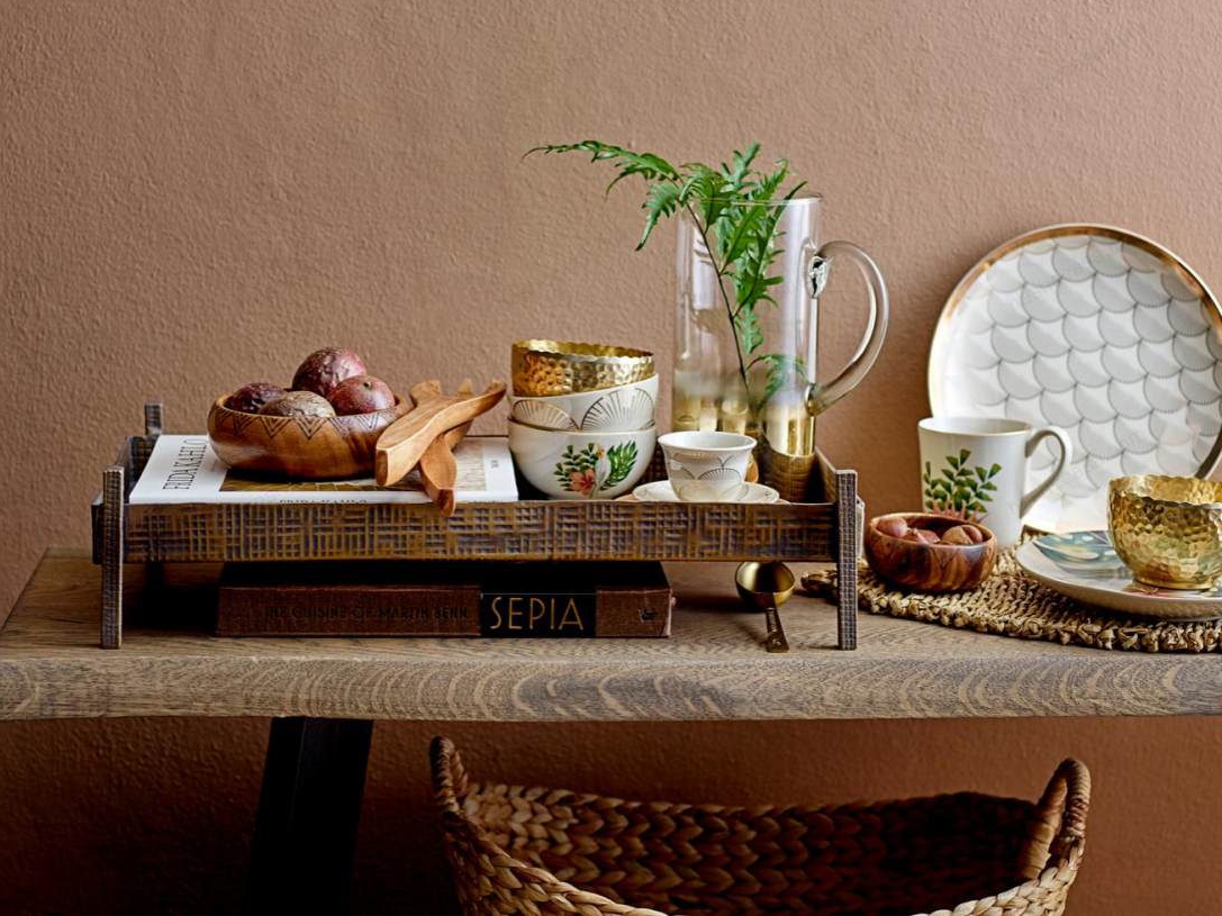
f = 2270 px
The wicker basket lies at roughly 2.10 m from the camera.
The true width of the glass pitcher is 0.17 m.
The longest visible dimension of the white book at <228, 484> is 0.30 m.
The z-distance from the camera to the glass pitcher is 1.91 m.
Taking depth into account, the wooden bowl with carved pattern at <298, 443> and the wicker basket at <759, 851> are 0.64 m apart.
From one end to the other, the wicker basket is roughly 0.58 m.
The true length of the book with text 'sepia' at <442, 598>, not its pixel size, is 0.35 m.
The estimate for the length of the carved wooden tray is 0.58 m.
